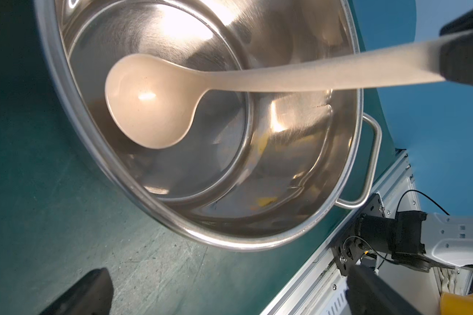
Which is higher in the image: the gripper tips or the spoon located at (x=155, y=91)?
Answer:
In the image, the spoon located at (x=155, y=91) appears higher than the gripper tips.
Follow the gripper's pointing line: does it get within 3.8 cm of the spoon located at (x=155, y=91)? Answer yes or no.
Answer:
No
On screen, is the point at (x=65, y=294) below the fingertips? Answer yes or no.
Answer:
Yes.
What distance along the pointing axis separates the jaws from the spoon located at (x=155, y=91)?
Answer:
Roughly 0.146 m ahead of the tips.
